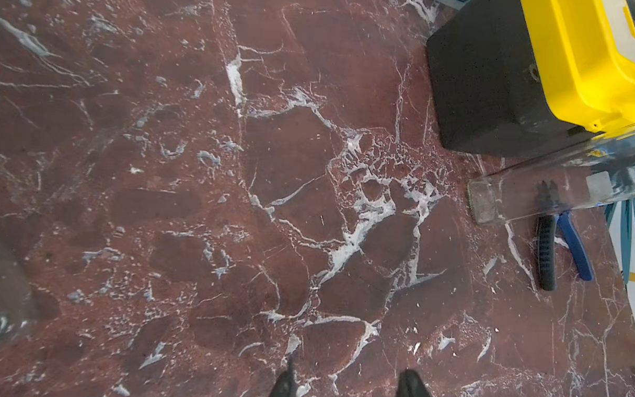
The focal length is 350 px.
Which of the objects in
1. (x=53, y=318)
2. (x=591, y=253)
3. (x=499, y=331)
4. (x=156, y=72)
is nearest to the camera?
(x=53, y=318)

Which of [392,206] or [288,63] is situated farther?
[392,206]

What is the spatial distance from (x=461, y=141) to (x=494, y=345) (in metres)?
0.215

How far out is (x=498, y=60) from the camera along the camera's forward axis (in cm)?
32.9

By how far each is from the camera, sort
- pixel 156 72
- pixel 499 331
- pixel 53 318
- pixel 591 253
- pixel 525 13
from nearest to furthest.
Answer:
pixel 53 318 < pixel 156 72 < pixel 525 13 < pixel 499 331 < pixel 591 253

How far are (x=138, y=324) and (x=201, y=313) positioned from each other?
37 mm

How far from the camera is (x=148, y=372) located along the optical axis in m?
0.227

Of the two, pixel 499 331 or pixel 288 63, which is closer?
pixel 288 63

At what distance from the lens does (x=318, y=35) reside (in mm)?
353

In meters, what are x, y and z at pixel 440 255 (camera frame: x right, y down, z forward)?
(0.133, 0.057, 0.368)

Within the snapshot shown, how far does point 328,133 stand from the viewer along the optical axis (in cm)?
33.2

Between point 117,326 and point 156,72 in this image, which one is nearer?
point 117,326

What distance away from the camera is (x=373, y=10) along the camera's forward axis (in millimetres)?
401

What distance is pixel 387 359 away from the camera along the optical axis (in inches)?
12.17

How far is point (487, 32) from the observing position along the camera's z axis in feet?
1.117

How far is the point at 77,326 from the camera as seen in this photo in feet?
0.710

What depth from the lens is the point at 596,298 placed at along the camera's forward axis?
50.9 centimetres

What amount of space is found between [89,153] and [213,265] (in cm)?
10.3

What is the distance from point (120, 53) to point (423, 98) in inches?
12.09

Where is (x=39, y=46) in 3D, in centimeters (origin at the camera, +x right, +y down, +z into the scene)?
(-17.5, -9.1, 23.7)

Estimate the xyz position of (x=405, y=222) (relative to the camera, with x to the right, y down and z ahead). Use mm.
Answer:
(91, 23, 353)

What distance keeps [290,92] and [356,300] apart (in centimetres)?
18.4

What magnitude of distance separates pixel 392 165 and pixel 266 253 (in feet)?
0.533
